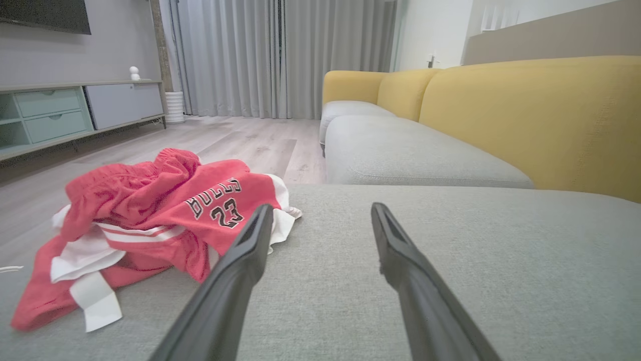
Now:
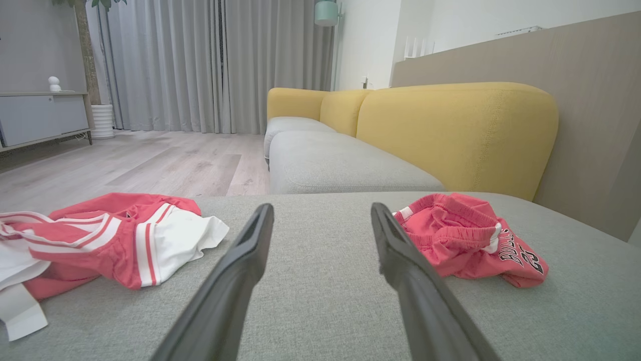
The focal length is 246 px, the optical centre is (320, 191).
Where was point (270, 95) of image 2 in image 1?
[326, 78]
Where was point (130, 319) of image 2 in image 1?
hidden
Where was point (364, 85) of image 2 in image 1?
[430, 64]
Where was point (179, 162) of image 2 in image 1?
[240, 146]
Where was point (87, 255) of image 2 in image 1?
[161, 245]
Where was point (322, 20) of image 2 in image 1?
out of view
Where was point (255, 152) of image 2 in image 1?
[310, 137]
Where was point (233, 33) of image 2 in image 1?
[292, 16]
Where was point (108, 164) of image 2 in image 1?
[179, 147]
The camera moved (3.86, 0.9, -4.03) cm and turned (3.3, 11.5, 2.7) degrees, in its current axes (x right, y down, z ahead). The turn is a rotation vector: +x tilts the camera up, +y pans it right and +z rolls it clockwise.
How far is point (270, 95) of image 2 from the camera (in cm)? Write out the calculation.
Match in image 1: (326, 78)
Lens distortion: small
Without the rotation = (326, 78) rotated by (-3.3, -11.5, -2.7) degrees = (272, 94)
Shift in x = 272 - 270 = 2 px, too small to triangulate
Estimated depth ≈ 280.2 cm
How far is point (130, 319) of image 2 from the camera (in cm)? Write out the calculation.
Match in image 1: hidden, so can't triangulate
Estimated depth ≈ 21.1 cm
